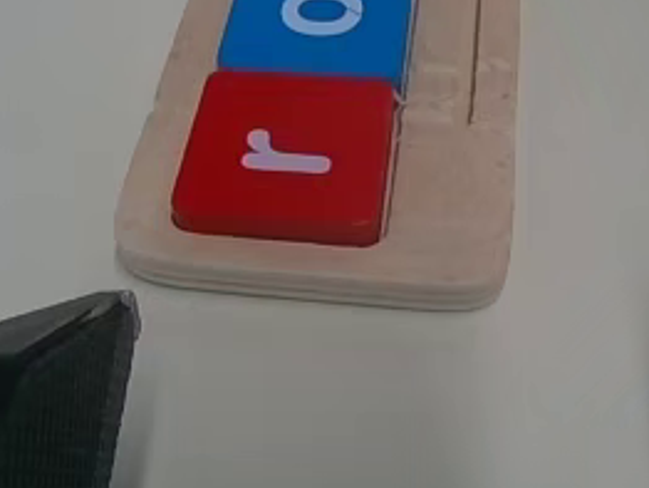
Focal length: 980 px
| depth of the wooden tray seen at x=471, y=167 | 148mm |
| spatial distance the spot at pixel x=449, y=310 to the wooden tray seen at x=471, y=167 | 23mm |
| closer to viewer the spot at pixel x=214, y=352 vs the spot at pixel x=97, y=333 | The spot at pixel x=97, y=333 |
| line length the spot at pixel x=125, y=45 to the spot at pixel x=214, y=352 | 73mm |
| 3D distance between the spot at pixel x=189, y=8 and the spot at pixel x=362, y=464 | 90mm |
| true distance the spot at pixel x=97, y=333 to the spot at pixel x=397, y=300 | 57mm |
